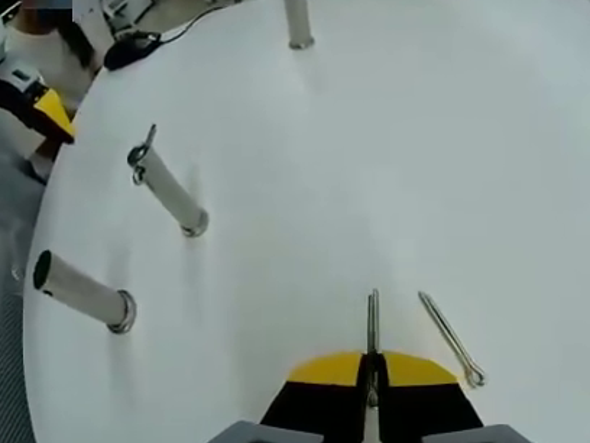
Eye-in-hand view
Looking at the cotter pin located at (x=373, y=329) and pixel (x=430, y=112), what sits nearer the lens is the cotter pin located at (x=373, y=329).
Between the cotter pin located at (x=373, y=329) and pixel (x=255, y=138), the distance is 15 centimeters.
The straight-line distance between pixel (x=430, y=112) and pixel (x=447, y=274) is 12 centimeters.
